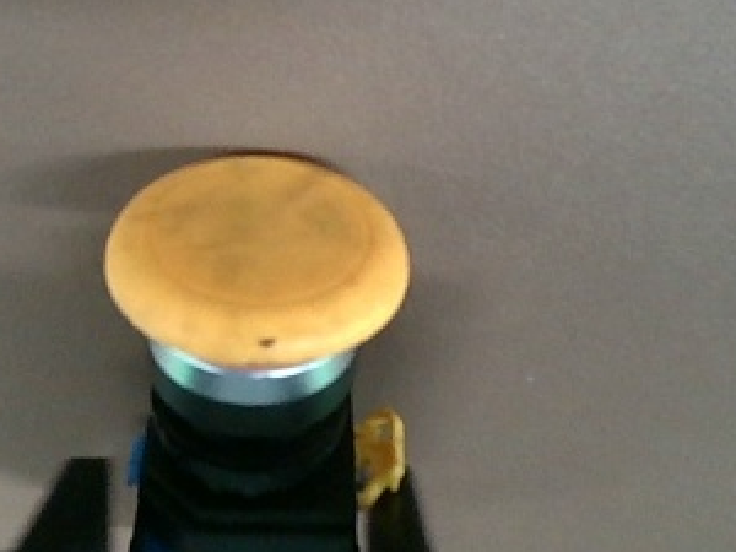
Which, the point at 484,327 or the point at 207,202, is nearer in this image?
the point at 207,202

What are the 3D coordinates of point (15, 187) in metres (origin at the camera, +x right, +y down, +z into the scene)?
(-0.051, -0.013, 0.134)

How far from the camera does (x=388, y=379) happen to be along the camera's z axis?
160 millimetres

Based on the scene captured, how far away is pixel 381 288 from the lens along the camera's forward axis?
11.6cm

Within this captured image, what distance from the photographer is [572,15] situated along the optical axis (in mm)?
124

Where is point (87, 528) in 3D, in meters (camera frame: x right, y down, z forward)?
(-0.043, 0.039, 0.147)

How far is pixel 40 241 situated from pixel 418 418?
0.07m

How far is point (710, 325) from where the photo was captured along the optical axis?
0.16m

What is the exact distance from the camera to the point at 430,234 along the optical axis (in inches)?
5.62

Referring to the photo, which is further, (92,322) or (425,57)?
(92,322)

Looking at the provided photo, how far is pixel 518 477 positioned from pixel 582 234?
0.172ft

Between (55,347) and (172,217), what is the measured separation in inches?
1.81

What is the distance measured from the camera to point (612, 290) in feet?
0.50

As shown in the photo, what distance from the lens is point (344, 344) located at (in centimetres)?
11.4

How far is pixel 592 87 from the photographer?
13.0 cm

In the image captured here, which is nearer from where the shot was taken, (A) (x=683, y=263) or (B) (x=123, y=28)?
(B) (x=123, y=28)

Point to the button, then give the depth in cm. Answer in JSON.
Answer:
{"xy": [256, 332], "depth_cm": 10.9}
